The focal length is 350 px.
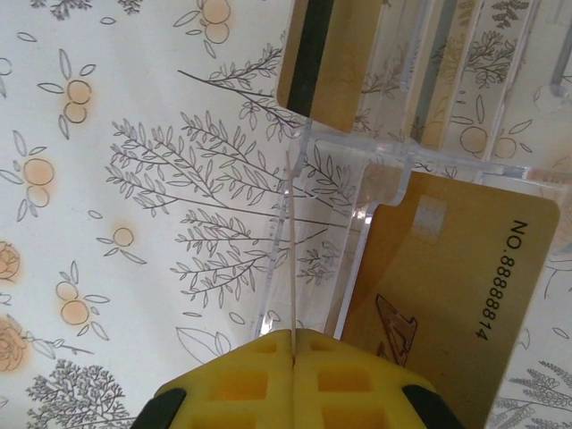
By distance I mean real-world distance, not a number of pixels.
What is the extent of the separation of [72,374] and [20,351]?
0.085 feet

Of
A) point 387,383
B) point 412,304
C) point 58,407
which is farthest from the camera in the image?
point 58,407

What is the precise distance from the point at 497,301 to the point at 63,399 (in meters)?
0.183

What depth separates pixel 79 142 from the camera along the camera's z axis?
13.7 cm

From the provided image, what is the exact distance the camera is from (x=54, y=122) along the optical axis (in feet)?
0.447

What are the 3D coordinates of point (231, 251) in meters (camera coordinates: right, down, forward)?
(-0.023, 0.015, 0.140)

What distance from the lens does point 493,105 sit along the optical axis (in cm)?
12.4

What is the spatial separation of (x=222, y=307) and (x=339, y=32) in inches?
4.31

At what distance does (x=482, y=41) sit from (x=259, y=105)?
82mm

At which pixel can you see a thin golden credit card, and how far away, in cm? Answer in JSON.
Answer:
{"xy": [290, 232], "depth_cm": 13.6}

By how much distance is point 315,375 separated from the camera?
2.66 inches

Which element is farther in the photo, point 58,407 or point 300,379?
point 58,407

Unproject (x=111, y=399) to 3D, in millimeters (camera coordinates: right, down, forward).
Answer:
(-80, 84, 156)

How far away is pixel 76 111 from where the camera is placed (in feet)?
0.442

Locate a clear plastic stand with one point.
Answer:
[393,179]

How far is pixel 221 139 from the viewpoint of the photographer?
0.435ft

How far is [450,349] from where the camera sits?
0.076 m

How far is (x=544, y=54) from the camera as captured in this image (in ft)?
0.391

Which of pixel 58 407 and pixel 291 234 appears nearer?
pixel 291 234
